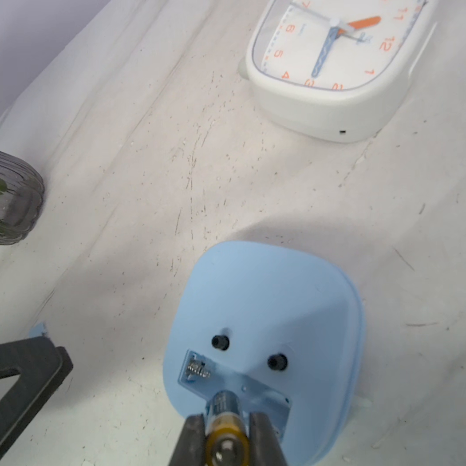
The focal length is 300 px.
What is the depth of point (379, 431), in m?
0.14
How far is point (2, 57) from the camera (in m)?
0.48
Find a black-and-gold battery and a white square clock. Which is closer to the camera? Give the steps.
Black-and-gold battery: pixel (228, 446), depth ≈ 7.7 cm
White square clock: pixel (332, 56), depth ≈ 16.6 cm
Compare the depths: 7.7 < 16.6
Closer: black-and-gold battery
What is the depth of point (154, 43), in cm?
33.1
